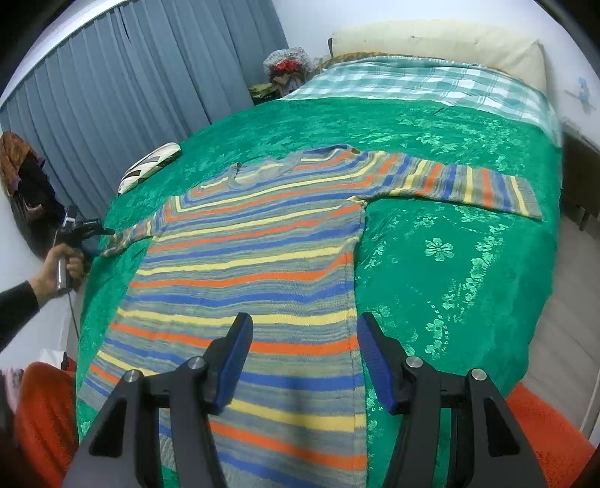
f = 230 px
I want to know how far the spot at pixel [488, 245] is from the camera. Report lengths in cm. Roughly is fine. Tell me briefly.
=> That's 17cm.
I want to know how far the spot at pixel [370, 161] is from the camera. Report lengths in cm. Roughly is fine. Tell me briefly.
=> That's 34cm.
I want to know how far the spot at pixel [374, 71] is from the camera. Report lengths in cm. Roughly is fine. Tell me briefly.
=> That's 102cm.
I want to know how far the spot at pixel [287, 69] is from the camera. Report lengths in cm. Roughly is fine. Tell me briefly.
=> That's 178cm.
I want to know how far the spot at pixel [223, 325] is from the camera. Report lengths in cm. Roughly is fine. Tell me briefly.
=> That's 20cm.
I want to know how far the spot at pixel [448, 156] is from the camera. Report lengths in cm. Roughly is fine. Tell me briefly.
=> That's 31cm.
